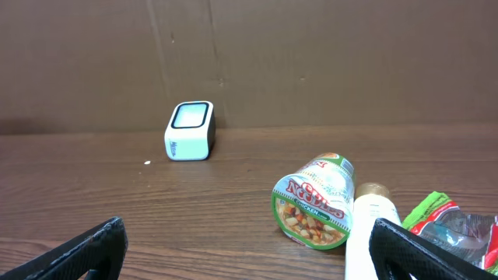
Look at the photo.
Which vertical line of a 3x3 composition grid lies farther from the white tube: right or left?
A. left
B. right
A
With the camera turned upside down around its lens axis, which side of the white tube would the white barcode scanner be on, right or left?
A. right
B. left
A
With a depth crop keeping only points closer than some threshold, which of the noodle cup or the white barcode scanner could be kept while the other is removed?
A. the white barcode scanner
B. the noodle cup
B
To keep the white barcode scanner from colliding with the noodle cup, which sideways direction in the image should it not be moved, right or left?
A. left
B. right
B
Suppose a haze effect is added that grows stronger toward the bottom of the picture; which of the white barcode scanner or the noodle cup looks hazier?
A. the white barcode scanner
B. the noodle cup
B
